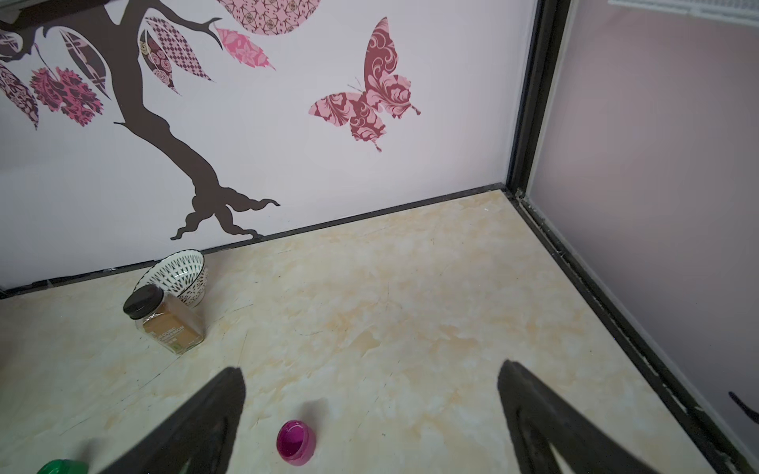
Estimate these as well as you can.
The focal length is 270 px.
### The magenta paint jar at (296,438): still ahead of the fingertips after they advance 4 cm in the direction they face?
Yes

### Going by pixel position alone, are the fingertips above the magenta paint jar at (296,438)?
Yes

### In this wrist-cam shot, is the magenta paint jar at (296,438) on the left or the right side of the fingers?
Left

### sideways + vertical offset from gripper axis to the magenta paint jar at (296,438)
7.9 cm to the left / 22.3 cm down

